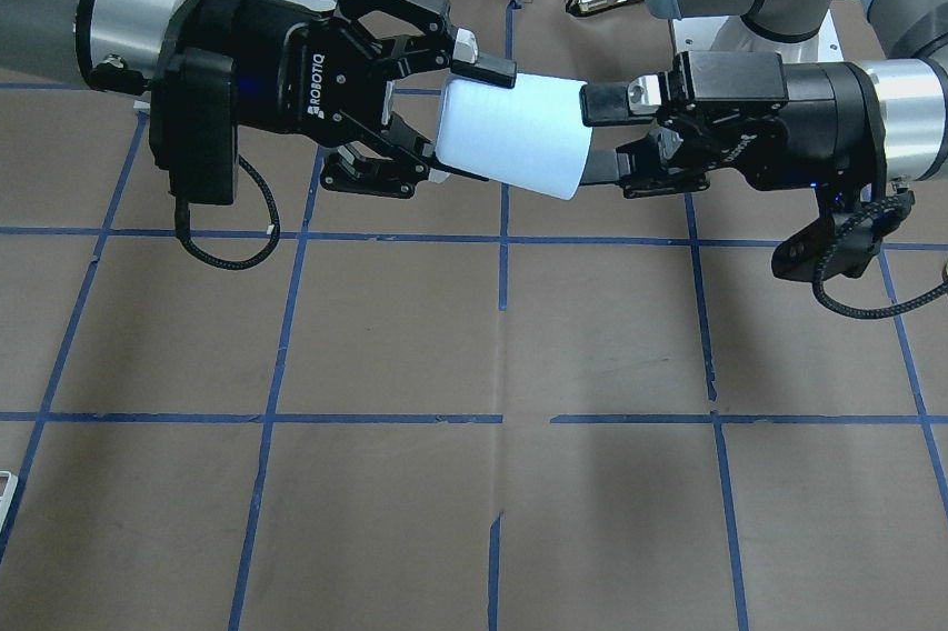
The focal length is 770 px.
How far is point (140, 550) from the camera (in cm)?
76.7
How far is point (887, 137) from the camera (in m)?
0.445
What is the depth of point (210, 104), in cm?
37.7
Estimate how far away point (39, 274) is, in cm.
91.2
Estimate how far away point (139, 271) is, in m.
0.926
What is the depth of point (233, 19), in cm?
41.8
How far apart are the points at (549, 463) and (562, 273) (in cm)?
23.9
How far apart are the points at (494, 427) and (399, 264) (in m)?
0.240
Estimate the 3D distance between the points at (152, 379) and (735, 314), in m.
0.672
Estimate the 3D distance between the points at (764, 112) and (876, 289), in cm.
60.5
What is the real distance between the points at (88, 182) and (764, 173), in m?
0.900
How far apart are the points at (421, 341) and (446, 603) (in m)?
0.292
